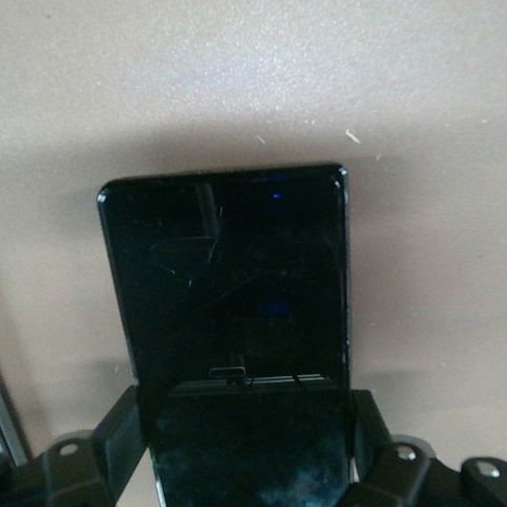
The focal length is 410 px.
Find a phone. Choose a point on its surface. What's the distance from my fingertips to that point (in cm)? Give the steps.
Where the fingertips would meet: at (253, 403), depth ~ 16.4 cm
Phone: at (229, 261), depth ~ 11.5 cm
Forward = object depth - fingertip depth = 11.5 - 16.4 = -4.9 cm
Right of the fingertips ~ -0.3 cm
Down from the fingertips ~ -5.8 cm
Total distance = sqrt(forward**2 + right**2 + down**2) = sqrt((-4.9)**2 + (-0.3)**2 + (-5.8)**2) = 7.6 cm
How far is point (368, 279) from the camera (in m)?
0.144
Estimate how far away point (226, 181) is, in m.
0.109
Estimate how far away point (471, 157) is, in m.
0.131
